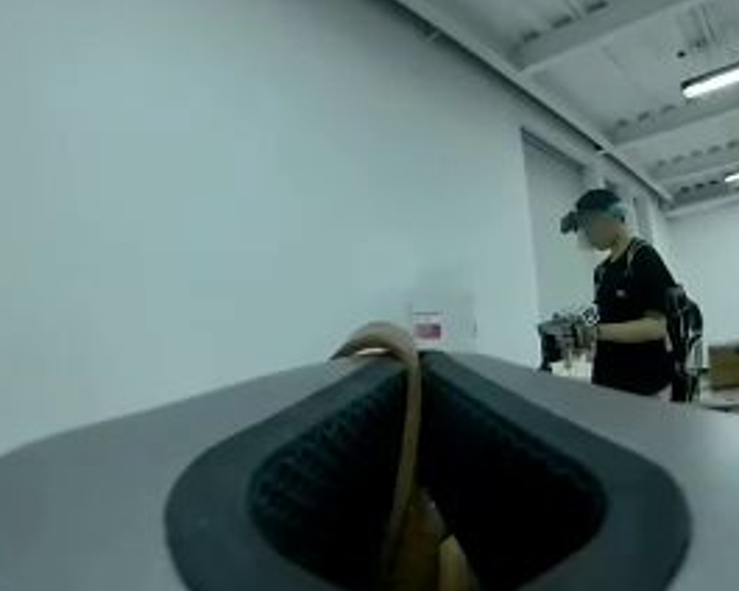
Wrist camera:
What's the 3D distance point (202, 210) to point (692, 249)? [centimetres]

622.4

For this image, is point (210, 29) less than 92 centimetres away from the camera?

no

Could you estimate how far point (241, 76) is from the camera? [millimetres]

1426

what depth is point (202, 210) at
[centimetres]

137.2

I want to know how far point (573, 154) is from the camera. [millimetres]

3553

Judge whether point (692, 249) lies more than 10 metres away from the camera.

no

